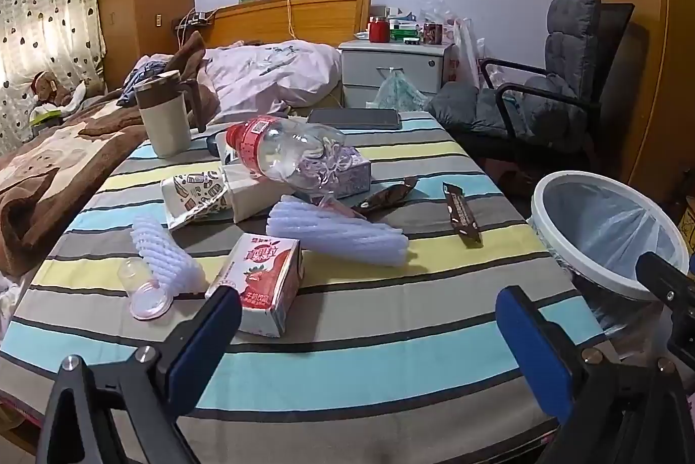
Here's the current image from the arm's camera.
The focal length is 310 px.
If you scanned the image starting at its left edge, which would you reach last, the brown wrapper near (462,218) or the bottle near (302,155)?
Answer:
the brown wrapper
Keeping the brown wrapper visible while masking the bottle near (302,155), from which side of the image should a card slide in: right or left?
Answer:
left
